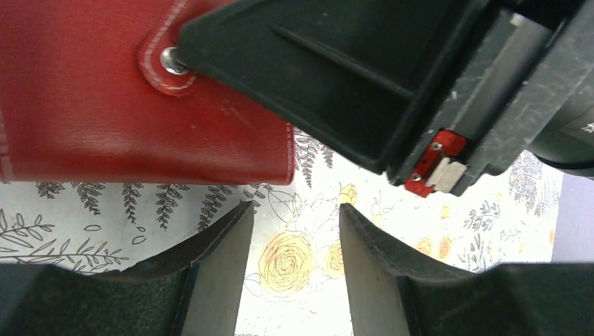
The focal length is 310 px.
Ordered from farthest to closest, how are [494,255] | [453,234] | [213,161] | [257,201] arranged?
[494,255] > [453,234] > [257,201] > [213,161]

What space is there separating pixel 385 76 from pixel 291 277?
0.124 m

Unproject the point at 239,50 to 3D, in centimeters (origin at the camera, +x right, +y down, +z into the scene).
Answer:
(-1.9, -4.0, 10.4)

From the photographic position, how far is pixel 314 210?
180 millimetres

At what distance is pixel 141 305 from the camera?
0.048 m

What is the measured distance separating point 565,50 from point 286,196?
0.411 ft

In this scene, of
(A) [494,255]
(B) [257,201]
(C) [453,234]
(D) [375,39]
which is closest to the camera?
(D) [375,39]

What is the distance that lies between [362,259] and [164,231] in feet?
0.273

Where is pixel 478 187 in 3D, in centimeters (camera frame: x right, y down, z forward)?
(19.5, 2.1, 32.6)

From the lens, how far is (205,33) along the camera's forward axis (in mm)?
104

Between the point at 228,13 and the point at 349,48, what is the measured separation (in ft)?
0.135

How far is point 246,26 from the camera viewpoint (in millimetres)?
100

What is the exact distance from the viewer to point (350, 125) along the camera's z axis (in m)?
0.100

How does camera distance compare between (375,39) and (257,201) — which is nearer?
(375,39)

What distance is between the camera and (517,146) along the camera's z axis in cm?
8.3

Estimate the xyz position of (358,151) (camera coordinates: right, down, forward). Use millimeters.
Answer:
(20, -5, 98)

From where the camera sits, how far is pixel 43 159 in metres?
0.098

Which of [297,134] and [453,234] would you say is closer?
[297,134]

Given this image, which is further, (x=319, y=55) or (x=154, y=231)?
(x=154, y=231)

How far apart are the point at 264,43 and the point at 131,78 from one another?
4.9 cm

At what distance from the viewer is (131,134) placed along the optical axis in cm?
10.8

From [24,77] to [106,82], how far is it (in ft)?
0.069

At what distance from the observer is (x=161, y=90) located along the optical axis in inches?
4.36
